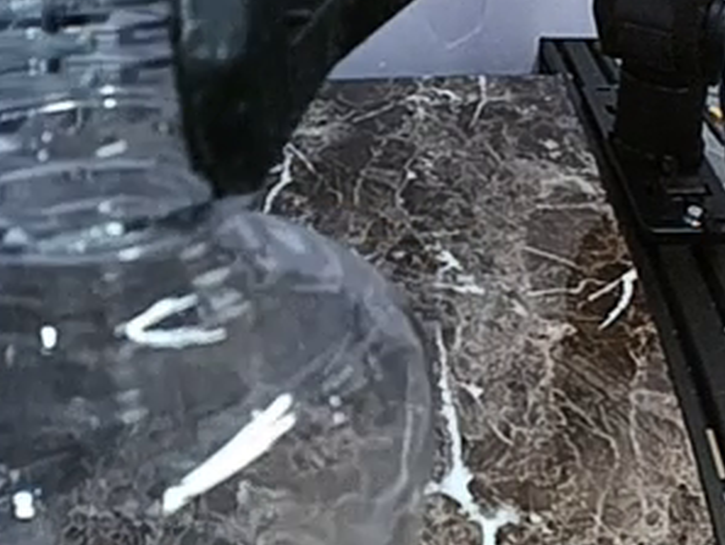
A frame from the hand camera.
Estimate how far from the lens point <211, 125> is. approx. 6.5cm
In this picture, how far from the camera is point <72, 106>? approx. 6.7cm
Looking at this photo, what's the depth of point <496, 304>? approx. 45.2cm
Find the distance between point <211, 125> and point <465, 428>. approx. 33.4cm
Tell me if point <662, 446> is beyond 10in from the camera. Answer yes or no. yes
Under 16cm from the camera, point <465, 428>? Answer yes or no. no
